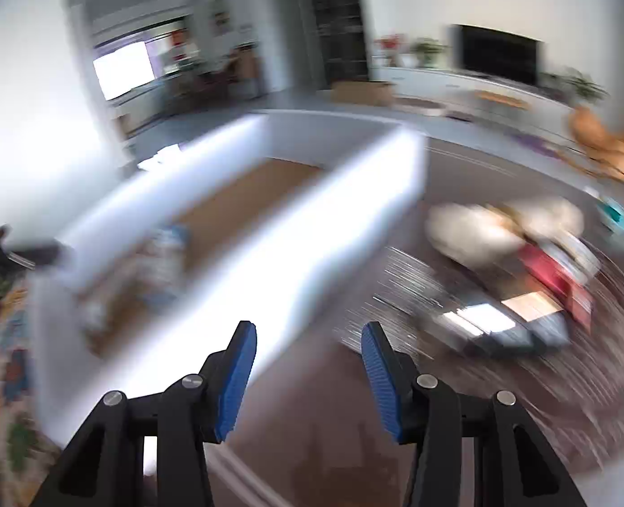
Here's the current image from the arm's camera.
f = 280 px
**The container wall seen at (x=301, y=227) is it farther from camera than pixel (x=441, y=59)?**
no

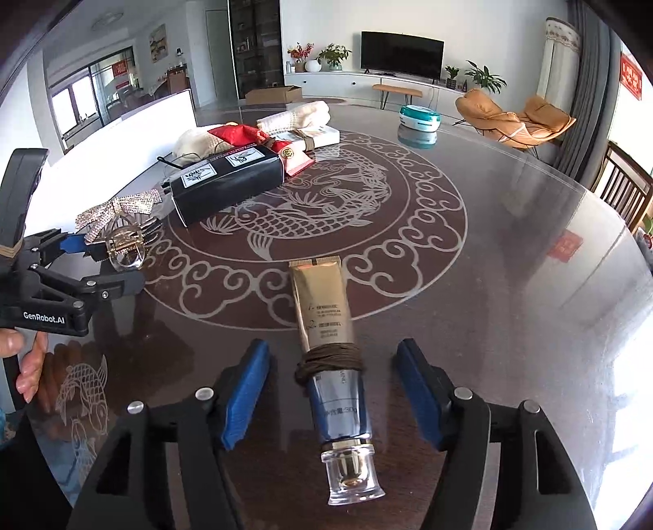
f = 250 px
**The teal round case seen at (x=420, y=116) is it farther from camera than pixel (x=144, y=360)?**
yes

